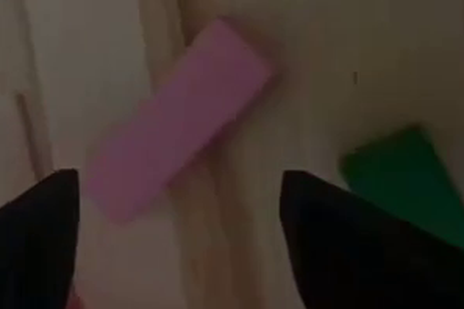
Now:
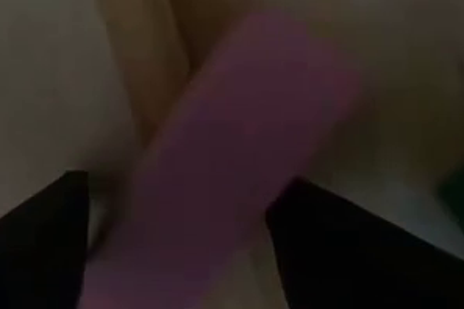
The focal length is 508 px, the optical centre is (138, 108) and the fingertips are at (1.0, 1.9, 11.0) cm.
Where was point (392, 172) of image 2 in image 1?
[311, 143]
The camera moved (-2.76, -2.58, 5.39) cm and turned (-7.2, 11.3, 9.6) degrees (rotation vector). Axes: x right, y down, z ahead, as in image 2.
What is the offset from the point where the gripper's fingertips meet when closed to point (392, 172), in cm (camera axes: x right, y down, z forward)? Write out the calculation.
Match in image 1: (311, 143)
Lens distortion: small
Corrected for the turn = (311, 143) rotated by (7.2, -11.3, -9.6) degrees = (204, 59)
Shift in x = 204 - 392 = -188 px
Pixels from centre = 204 - 138 = 66 px
Depth = (focal length * move right - pixels from centre * move ahead) / shift = (508 * (-2.76) - 66 * 5.39) / (-188) = (-1402.08 - 355.74) / (-188) = -1757.82 / (-188) = 9.4 cm
Right of the camera = (x - centre x) * depth / focal length = (392 - 138) * 9.4 / 508 = 4.7 cm
Down from the camera = (y - centre y) * depth / focal length = (172 - 108) * 9.4 / 508 = 1.2 cm
From the fingertips = (right, down, depth) - fingertips = (4.7, 1.2, 9.4) - (1.0, 1.9, 11.0) = (3.7, -0.7, -1.6) cm
Between the fingers? maybe
